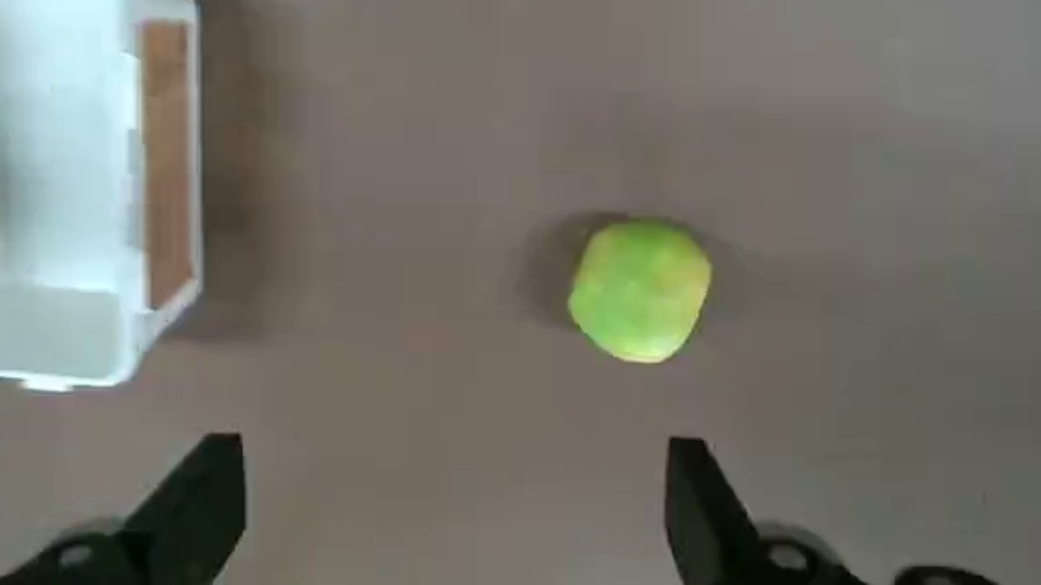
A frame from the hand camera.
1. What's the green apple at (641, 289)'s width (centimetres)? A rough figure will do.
7 centimetres
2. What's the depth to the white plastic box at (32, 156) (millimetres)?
451 millimetres
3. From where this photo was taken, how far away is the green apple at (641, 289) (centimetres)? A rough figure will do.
39 centimetres
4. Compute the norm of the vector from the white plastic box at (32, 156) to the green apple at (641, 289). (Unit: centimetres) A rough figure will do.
39 centimetres
